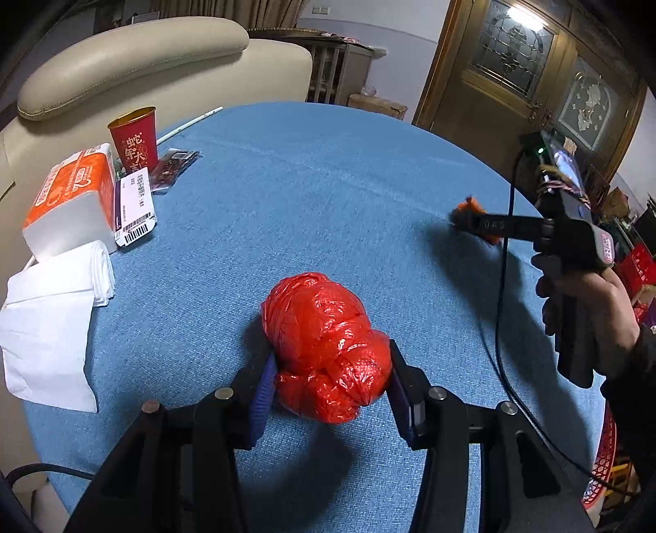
### how far away is the blue tablecloth at (308, 197) from the camera in this shot
(Unit: centimeters) Round it.
25 cm

### Camera distance of the red paper cup at (135, 140)? (Unit: centimeters) Round it.
20 cm

### Is pixel (153, 359) farther from the camera than the red bag at (326, 345)? Return a boolean.
True

### Need the camera-distance difference: pixel (275, 109) minus pixel (315, 158). (Unit: centimeters) Round it.
13 cm

